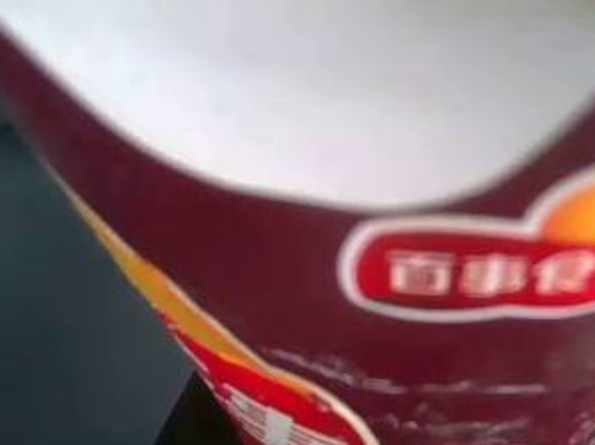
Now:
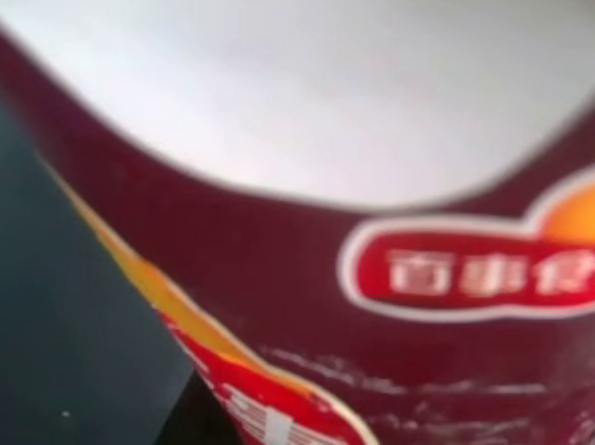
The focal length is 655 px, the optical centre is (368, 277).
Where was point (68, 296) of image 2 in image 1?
[69, 344]
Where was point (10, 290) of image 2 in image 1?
[13, 341]
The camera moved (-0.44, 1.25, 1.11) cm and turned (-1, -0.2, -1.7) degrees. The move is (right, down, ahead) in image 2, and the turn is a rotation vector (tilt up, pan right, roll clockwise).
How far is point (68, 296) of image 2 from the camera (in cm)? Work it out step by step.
In image 1: (69, 344)
Lens distortion: small
With the camera's turn undone = (69, 344) rotated by (1, 0.2, 1.7) degrees = (71, 324)
Shift in y = 324 - 296 = 28 px
Pixels from centre = 324 - 277 = 47 px
Depth = (focal length * move down - pixels from centre * move ahead) / shift = (655 * 1.25 - 47 * 1.11) / 28 = (818.75 - 52.17) / 28 = 766.58 / 28 = 27.4 cm
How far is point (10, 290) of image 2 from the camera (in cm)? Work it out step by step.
In image 1: (13, 341)
Lens distortion: small
With the camera's turn undone = (13, 341) rotated by (1, 0.2, 1.7) degrees = (15, 319)
Shift in y = 319 - 290 = 29 px
Pixels from centre = 319 - 277 = 42 px
Depth = (focal length * move down - pixels from centre * move ahead) / shift = (655 * 1.25 - 42 * 1.11) / 29 = (818.75 - 46.62) / 29 = 772.13 / 29 = 26.6 cm
